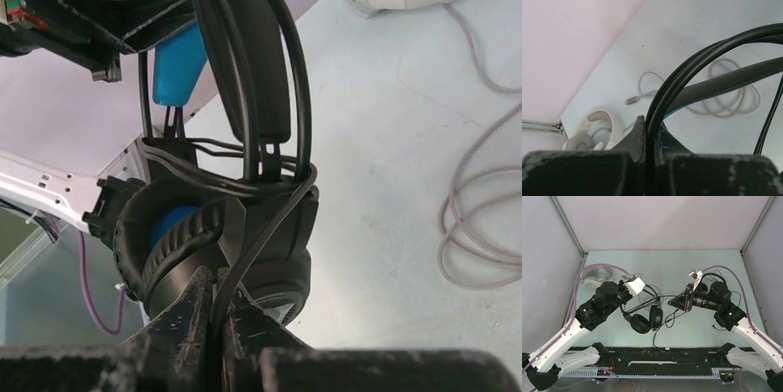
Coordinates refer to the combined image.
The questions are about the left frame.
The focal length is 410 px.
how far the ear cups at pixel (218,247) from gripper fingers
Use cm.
Looks like 6 cm.
